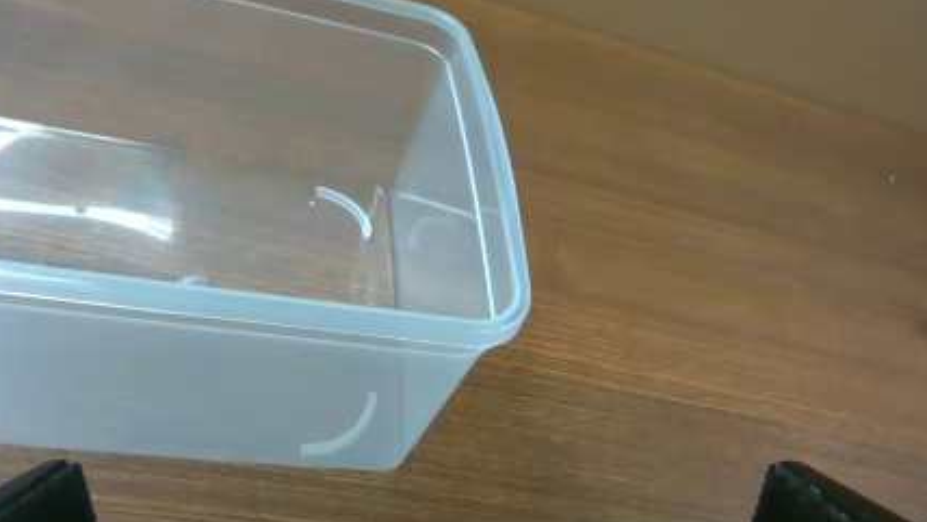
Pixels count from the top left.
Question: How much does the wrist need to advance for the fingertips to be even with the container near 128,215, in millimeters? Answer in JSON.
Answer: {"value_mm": 212}

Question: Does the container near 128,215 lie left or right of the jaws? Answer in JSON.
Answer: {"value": "left"}

